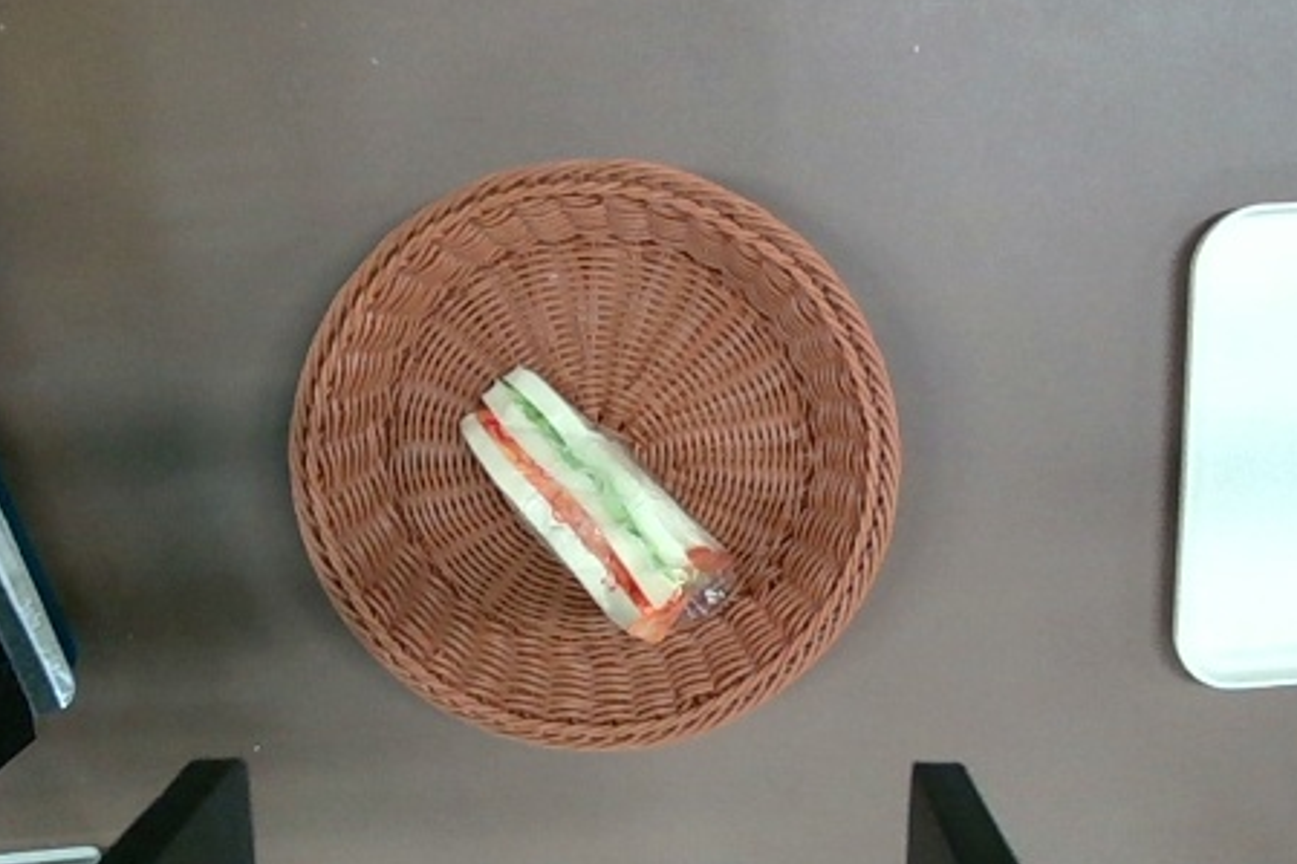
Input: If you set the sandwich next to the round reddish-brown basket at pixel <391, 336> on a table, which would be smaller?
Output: sandwich
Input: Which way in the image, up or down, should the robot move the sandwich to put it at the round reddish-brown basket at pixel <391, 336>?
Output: up
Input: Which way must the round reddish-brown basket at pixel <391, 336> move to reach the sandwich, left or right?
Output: right
